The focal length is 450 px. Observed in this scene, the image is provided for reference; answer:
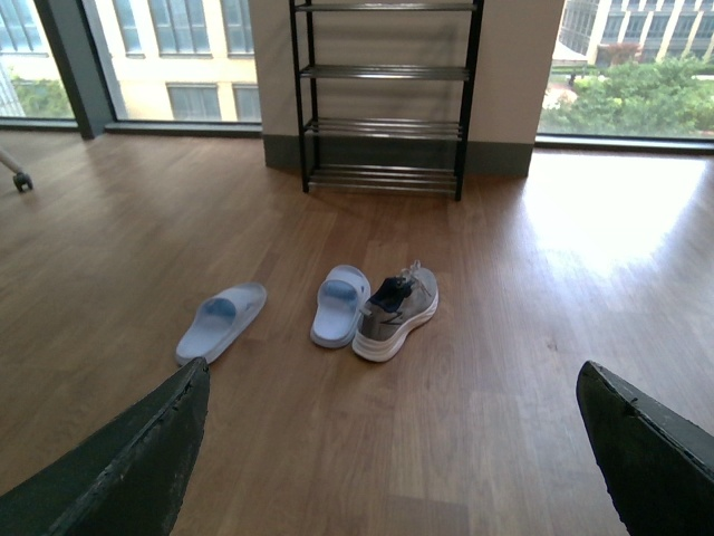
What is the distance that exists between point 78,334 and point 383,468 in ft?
2.15

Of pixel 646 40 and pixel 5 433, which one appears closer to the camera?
pixel 5 433

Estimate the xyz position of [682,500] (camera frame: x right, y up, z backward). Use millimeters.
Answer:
(53, -37, -71)

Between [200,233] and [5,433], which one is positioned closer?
[5,433]

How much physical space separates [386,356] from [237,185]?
3.153ft

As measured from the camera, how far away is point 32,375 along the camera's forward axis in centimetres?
78.1

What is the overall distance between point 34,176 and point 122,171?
290 millimetres

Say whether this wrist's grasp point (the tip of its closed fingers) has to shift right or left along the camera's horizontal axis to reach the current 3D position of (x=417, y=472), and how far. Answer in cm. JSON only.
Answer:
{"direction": "right", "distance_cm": 7.8}

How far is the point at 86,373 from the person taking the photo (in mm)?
787

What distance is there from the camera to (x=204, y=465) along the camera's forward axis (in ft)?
2.09

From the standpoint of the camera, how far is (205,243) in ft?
3.83

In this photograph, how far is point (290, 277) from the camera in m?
1.04

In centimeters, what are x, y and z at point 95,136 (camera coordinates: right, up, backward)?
(-115.0, 60.0, -193.3)

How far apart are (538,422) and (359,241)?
25.88 inches

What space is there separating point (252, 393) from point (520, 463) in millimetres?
431

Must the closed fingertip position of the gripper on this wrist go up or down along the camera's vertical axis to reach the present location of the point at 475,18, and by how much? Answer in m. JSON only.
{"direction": "up", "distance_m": 0.715}

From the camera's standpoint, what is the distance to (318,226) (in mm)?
1268

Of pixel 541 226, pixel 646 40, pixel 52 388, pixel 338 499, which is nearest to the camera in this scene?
pixel 338 499

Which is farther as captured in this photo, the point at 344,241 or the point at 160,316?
the point at 344,241

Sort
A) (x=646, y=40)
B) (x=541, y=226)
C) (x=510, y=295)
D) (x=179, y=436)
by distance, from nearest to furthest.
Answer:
1. (x=179, y=436)
2. (x=510, y=295)
3. (x=541, y=226)
4. (x=646, y=40)

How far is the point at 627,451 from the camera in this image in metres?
0.08

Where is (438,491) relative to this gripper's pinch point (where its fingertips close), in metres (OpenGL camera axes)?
(0.104, -0.276, -0.503)

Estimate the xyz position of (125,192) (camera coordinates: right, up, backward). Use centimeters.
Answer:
(-76.4, 26.6, -145.4)

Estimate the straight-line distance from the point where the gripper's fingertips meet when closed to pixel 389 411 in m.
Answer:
0.65

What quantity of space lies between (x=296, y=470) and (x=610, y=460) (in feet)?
2.01

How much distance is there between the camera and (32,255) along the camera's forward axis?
1.11 metres

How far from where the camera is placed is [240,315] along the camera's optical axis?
2.847ft
